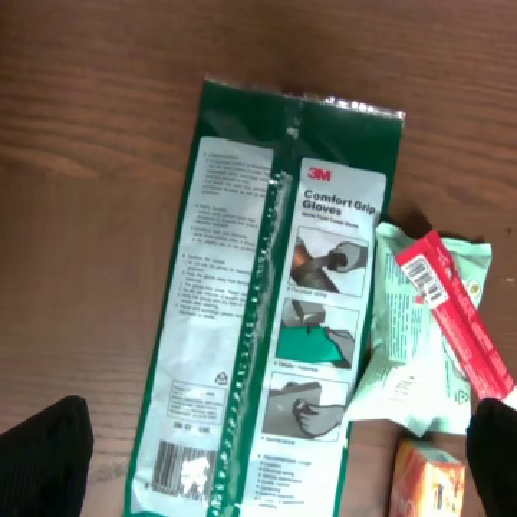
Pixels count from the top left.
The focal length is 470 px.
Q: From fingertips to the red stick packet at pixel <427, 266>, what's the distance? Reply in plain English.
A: Distance from the fingertips to the red stick packet at pixel <427, 266>: 21.3 cm.
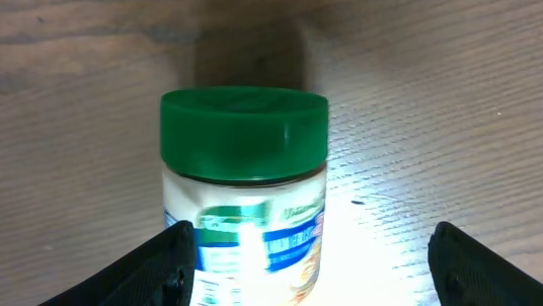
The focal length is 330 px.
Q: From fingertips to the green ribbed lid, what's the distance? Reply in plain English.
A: Distance from the fingertips to the green ribbed lid: 4.0 cm.
